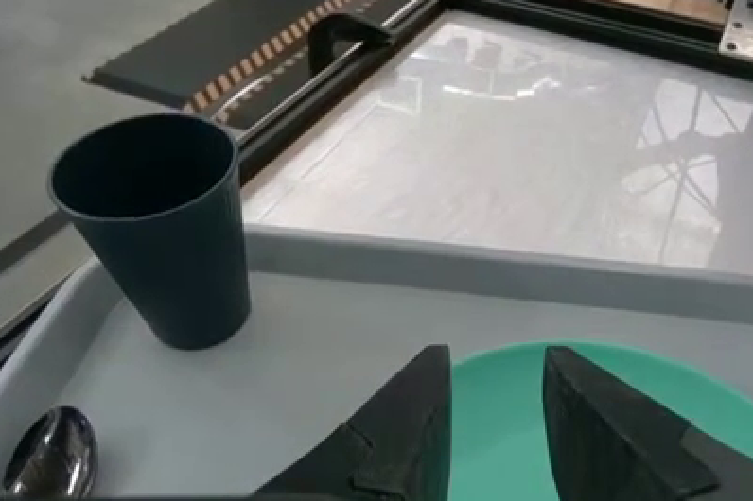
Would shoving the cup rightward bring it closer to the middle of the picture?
Yes
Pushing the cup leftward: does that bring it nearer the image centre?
No
